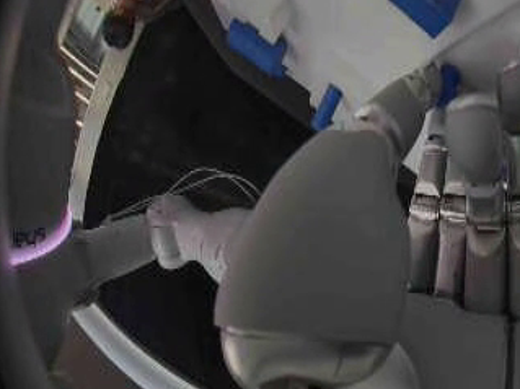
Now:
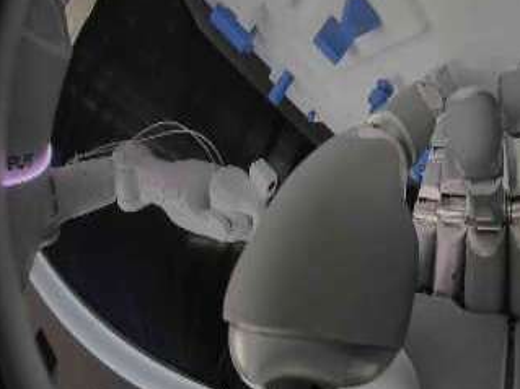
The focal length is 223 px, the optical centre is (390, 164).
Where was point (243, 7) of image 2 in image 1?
[264, 13]
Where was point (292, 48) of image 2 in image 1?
[336, 53]
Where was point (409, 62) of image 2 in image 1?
out of view
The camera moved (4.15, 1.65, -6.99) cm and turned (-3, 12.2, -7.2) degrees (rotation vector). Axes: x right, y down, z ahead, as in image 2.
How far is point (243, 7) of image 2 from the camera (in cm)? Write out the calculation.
In image 1: (264, 13)
Lens distortion: too large to triangulate
Estimated depth ≈ 18.3 cm
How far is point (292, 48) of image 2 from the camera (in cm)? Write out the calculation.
In image 1: (336, 53)
Lens distortion: too large to triangulate
Estimated depth ≈ 22.7 cm
